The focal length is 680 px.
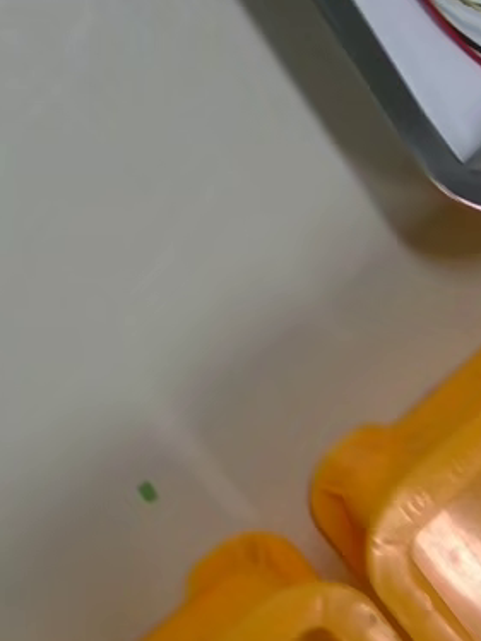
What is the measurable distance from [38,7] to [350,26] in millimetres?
110

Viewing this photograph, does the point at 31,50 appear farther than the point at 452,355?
No

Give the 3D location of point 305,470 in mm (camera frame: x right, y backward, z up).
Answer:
(25, -262, -58)

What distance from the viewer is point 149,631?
0.249 meters

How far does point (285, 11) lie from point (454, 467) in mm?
167

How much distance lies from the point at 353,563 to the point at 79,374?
12.6 centimetres

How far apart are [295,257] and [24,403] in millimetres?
111

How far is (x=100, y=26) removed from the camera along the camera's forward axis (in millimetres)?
232

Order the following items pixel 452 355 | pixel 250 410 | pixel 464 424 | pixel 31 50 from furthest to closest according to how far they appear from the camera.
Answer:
pixel 452 355 → pixel 250 410 → pixel 31 50 → pixel 464 424

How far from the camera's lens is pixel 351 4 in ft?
0.827

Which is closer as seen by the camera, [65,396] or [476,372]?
[65,396]

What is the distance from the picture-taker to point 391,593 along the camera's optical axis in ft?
0.656

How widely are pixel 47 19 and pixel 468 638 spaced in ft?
0.799

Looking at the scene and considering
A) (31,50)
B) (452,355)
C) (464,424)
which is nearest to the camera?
(464,424)

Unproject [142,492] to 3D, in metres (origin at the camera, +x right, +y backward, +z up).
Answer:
(-0.036, -0.245, -0.064)

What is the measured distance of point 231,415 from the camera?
0.824ft

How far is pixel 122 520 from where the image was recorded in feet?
0.796

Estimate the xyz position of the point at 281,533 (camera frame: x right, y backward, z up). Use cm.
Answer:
(1.6, -26.1, -8.3)

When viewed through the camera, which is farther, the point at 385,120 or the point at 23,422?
the point at 385,120

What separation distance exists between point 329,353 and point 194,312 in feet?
0.180

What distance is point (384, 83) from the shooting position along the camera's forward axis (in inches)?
10.08

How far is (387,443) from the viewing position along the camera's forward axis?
25.3cm

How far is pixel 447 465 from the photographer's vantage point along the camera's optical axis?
20.4 cm
